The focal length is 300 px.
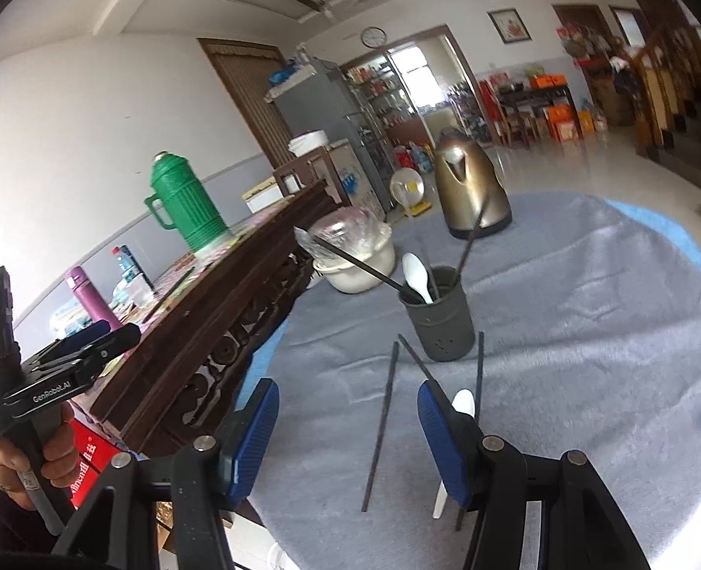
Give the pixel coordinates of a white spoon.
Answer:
(461, 403)

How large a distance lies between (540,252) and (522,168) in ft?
8.837

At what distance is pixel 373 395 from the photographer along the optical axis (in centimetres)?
37.3

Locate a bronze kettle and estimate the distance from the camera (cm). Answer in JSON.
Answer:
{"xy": [468, 190], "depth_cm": 54.1}

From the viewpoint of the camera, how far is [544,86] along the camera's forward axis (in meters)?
2.483

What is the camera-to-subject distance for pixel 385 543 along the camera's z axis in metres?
0.200

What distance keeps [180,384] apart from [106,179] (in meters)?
1.407

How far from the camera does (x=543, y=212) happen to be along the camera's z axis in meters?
0.546

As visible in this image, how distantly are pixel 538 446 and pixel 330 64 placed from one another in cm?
347.2

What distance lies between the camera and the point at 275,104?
8.712 ft

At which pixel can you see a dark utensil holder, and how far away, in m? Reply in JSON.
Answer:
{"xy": [439, 320], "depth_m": 0.332}

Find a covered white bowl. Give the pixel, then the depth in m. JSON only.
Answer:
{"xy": [356, 279], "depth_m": 0.590}

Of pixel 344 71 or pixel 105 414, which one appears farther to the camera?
pixel 344 71

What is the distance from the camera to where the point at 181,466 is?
63mm

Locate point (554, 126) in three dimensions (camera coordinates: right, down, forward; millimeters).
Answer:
(2590, -2075, 2794)

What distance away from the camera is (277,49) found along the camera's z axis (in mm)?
3003

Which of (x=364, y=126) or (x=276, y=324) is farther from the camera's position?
(x=364, y=126)

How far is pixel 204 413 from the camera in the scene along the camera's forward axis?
0.467 m

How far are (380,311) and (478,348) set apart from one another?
8.35 inches

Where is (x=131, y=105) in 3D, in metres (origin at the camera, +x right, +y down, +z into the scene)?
(-1.353, -1.158, 1.253)

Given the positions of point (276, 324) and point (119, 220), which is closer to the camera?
point (276, 324)
